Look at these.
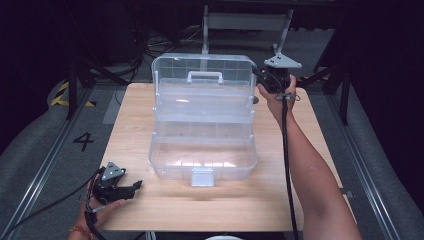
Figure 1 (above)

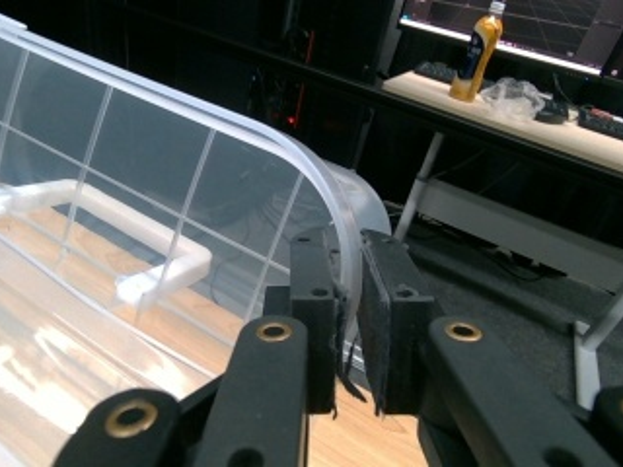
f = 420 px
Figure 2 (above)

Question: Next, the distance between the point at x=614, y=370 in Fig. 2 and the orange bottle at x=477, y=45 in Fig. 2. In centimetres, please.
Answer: Somewhere around 121.4cm.

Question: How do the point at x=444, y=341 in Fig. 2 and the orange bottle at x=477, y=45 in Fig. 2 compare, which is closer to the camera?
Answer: The closer one is the point at x=444, y=341 in Fig. 2.

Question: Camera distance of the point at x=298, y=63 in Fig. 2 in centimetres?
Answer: 102.9cm or so.

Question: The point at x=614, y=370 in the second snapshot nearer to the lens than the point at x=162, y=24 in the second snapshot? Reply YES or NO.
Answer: NO

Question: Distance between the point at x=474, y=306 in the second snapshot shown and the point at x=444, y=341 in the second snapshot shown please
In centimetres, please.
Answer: My estimate is 164.8cm.

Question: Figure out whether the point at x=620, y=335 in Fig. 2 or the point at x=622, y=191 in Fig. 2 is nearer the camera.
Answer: the point at x=622, y=191 in Fig. 2

